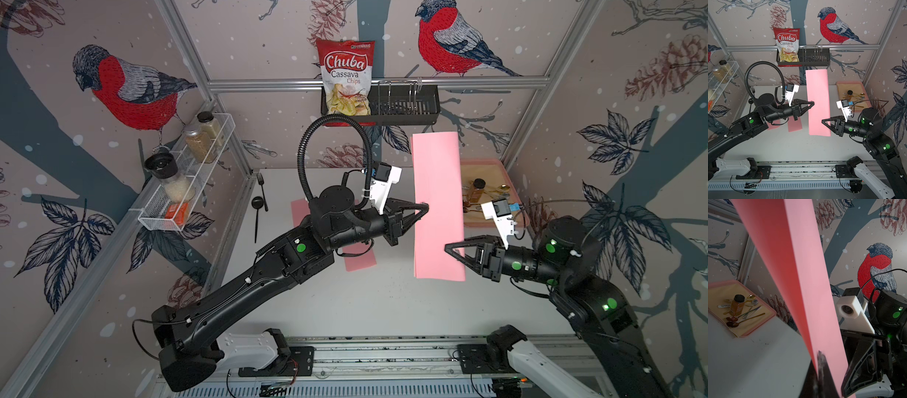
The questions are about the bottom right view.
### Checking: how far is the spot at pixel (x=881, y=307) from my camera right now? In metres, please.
0.237 m

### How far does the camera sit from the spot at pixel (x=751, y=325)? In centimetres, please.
61.7 cm

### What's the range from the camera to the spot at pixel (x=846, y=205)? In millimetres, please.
494 mm

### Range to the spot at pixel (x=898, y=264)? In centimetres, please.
48.5 cm

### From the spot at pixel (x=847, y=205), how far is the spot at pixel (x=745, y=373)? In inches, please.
31.2 in

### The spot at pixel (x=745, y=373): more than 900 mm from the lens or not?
Nope

